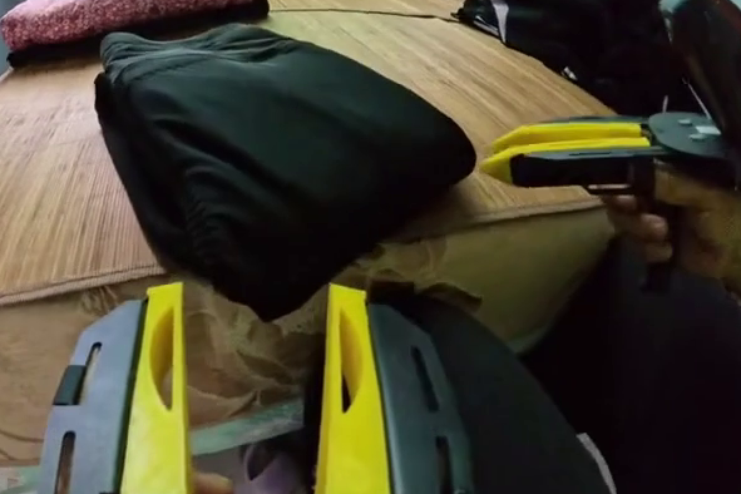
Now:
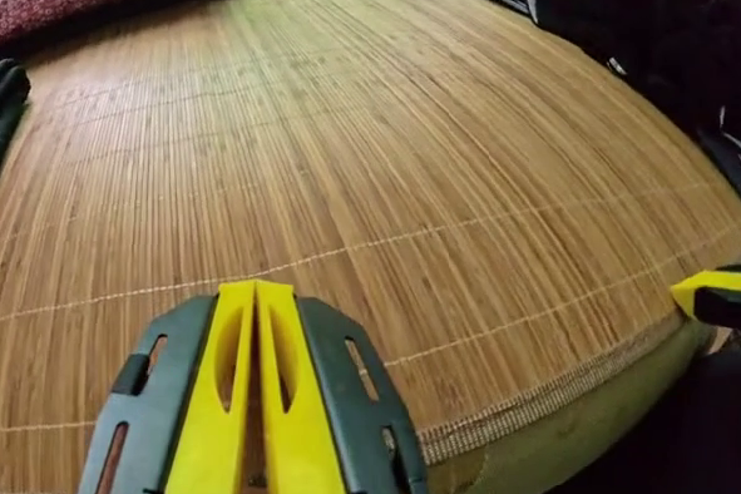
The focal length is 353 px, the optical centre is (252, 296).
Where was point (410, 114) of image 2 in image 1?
hidden
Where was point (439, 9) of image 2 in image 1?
[425, 35]
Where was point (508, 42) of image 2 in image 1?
[480, 61]
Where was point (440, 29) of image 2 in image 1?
[421, 50]
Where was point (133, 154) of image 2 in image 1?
hidden
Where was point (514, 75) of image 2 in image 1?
[471, 80]
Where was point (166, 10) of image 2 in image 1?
[212, 28]
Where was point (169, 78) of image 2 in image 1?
hidden
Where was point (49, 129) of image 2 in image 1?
hidden
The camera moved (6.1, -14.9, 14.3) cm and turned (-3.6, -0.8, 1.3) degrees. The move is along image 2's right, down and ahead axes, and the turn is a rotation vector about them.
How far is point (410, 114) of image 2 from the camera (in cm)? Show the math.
In image 1: hidden, so can't triangulate
Depth ≈ 27.2 cm
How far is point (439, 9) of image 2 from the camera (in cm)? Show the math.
In image 1: (425, 35)
Lens distortion: too large to triangulate
Depth ≈ 46.4 cm
